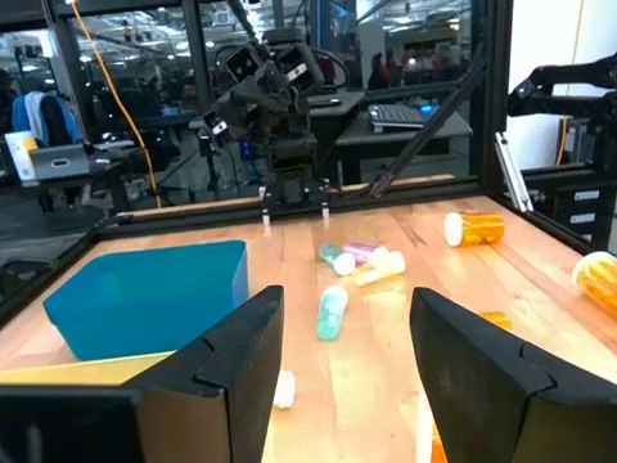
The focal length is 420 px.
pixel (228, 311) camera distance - 40.3 centimeters
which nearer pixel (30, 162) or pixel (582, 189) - Pixel (582, 189)
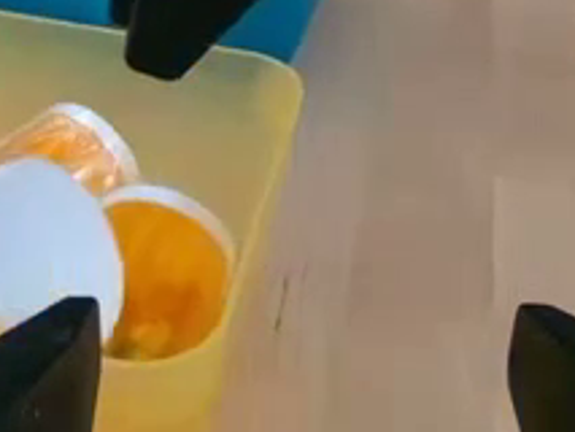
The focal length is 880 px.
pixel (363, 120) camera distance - 37.1 centimeters
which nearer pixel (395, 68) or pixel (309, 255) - Pixel (309, 255)
